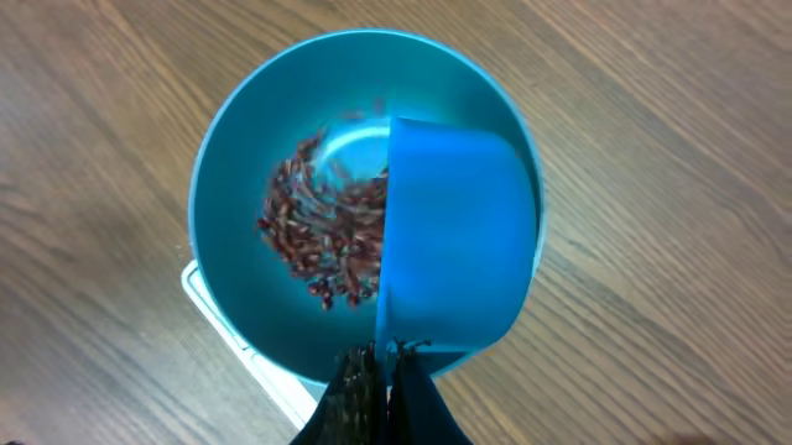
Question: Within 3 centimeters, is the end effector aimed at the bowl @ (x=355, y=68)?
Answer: no

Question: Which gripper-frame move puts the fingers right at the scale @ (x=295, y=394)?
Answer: left: 6.7 centimeters; down: 15.0 centimeters; forward: 12.6 centimeters

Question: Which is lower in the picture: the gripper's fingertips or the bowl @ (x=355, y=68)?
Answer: the gripper's fingertips

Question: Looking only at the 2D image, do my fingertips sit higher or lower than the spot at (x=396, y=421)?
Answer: higher

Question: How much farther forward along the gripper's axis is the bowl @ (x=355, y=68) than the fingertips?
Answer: about 15.1 centimeters

